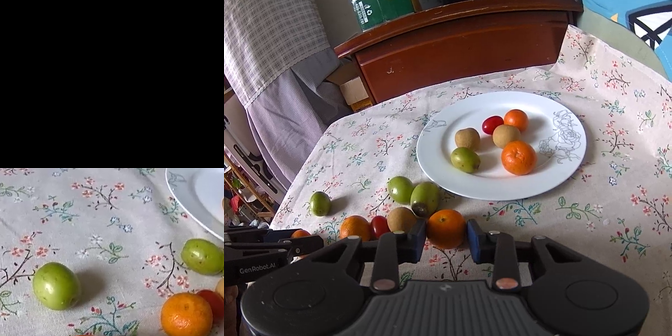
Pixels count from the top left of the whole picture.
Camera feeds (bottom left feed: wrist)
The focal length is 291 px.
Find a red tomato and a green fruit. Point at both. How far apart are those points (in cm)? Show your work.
Red tomato: pixel (214, 304), depth ≈ 18.9 cm
Green fruit: pixel (55, 286), depth ≈ 18.2 cm
Offset in the image plane ≈ 10.9 cm
Depth offset = 18.9 - 18.2 = 0.7 cm
Distance = √(offset in the image plane² + depth offset²) = √(10.9² + 0.7²) = 10.9 cm
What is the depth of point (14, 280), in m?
0.211
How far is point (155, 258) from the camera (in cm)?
23.3
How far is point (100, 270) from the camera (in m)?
0.223
